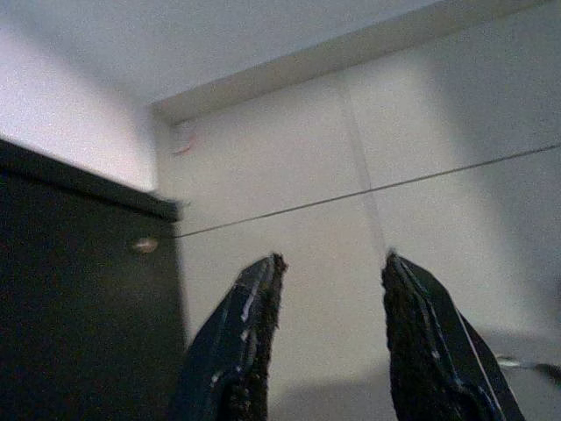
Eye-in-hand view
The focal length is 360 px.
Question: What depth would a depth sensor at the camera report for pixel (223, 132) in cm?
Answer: 85.4

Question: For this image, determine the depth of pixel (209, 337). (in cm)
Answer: 7.5

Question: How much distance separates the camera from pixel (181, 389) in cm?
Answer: 6.6

